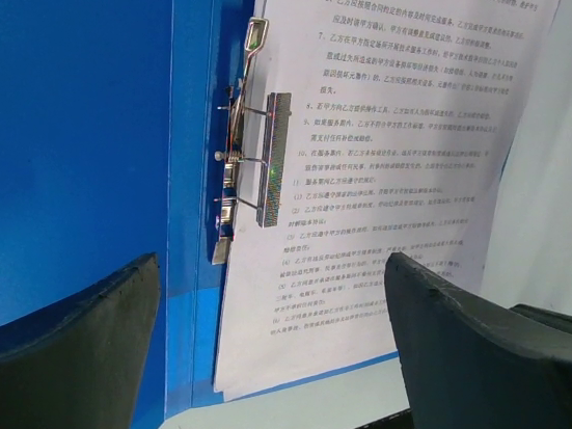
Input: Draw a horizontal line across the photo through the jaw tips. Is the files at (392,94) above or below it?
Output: In the photo, the files at (392,94) is above the jaw tips.
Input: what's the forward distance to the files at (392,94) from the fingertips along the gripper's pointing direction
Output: Roughly 0.137 m ahead of the tips.
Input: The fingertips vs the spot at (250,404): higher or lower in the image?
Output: The fingertips are higher in the image.
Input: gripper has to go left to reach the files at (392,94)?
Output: No
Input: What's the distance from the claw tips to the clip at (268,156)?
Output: Estimated at 0.082 m.
